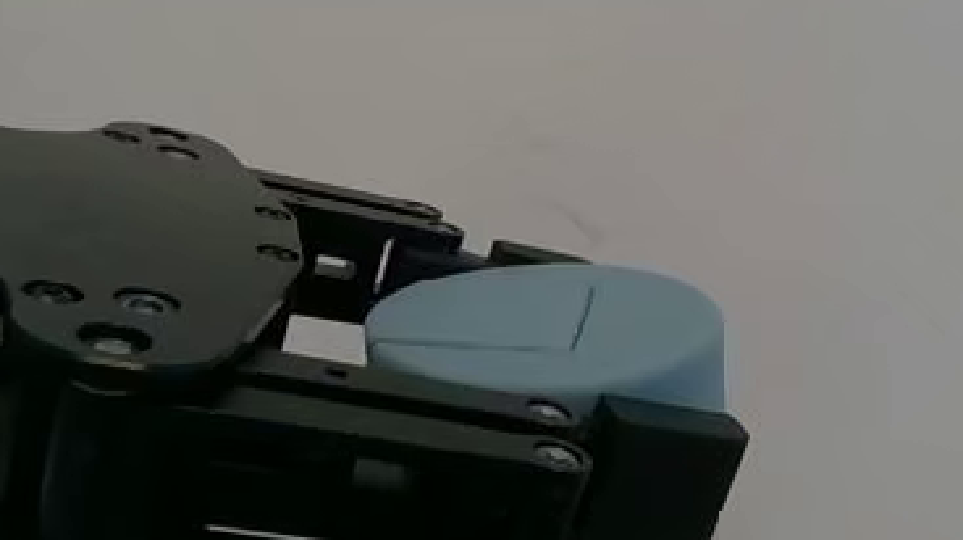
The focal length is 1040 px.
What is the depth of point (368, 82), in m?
0.496
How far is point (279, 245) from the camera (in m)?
0.139
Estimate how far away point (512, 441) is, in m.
0.117
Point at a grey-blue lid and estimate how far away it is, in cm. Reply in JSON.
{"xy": [570, 334], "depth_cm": 13.9}
